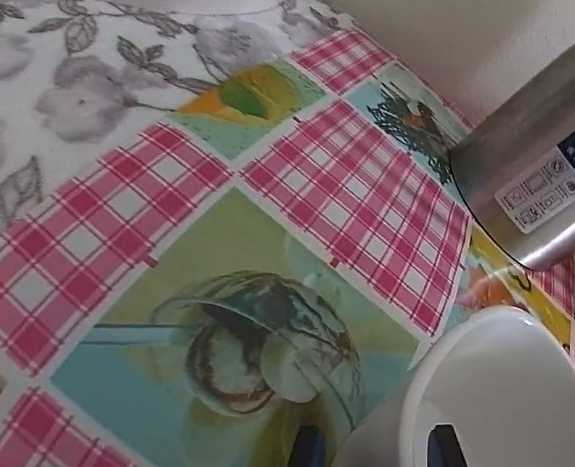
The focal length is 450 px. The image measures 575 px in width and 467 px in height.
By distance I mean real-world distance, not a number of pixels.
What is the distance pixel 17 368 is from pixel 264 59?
0.762ft

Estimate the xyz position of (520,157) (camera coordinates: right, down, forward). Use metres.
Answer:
(0.149, -0.056, 0.264)

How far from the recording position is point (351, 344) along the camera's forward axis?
18.2 cm

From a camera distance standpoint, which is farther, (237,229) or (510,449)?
(237,229)

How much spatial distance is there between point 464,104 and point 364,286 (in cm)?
28.7

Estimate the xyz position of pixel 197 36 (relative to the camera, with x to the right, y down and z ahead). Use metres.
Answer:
(-0.061, -0.127, 0.264)

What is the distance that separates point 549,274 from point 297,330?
248 millimetres

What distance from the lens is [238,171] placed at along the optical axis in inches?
8.22

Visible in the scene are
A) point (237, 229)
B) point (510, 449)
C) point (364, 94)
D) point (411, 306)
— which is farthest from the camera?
point (364, 94)

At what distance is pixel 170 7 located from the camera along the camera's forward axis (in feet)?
0.876

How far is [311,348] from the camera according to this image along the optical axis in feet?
0.564

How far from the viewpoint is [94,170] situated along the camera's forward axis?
0.174m

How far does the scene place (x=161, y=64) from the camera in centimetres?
23.3

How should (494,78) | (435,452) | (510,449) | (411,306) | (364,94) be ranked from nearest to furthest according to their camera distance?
1. (435,452)
2. (510,449)
3. (411,306)
4. (364,94)
5. (494,78)

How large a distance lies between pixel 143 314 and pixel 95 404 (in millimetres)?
36

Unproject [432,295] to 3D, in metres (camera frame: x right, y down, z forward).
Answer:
(0.075, 0.032, 0.221)

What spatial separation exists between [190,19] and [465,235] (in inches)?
9.23

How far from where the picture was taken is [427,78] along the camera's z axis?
40.9 cm

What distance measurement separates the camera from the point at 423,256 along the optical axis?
0.767 ft

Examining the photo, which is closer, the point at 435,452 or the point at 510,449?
the point at 435,452

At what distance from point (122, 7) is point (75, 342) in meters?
0.221

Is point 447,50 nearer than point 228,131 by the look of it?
No

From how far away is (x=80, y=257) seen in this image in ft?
0.494
